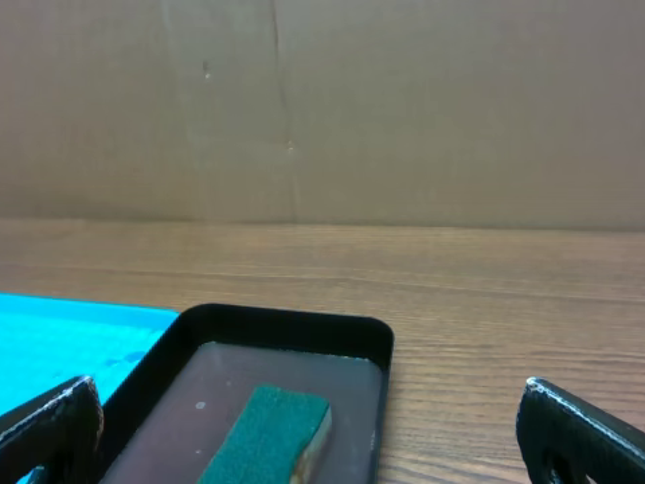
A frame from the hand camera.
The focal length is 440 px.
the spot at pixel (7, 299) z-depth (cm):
48
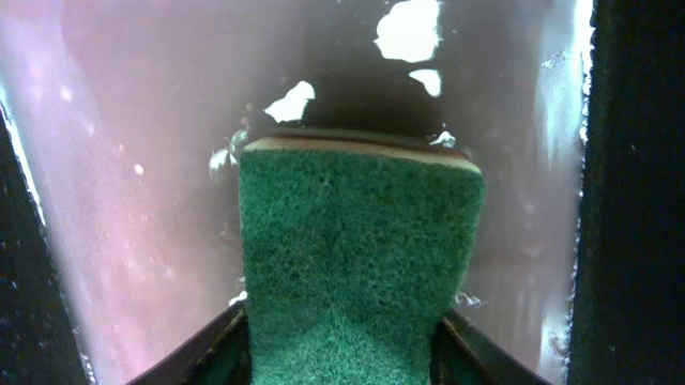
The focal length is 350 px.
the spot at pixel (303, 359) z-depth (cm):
8
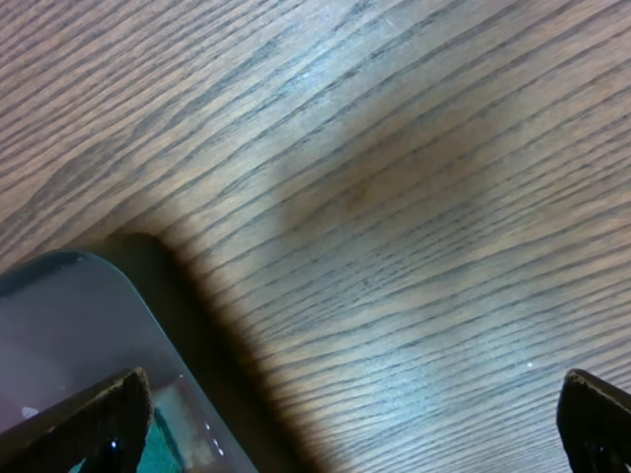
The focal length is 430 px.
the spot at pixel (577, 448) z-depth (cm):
8
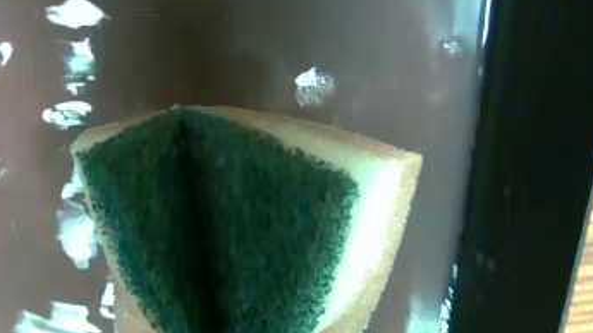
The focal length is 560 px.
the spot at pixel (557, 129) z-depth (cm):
14
